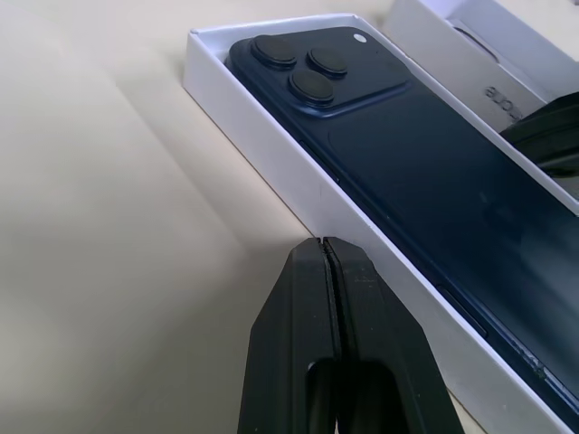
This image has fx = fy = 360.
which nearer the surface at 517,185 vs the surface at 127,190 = The surface at 127,190.
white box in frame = Yes.
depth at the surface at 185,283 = 9.0 cm.
